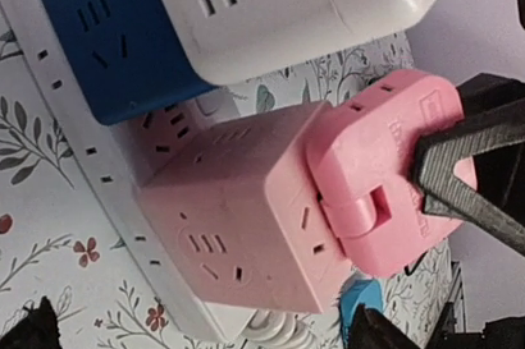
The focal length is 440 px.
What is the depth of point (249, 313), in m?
0.203
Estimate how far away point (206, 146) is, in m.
0.171
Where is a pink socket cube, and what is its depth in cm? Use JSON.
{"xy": [234, 212], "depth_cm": 13.8}
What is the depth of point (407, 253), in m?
0.139
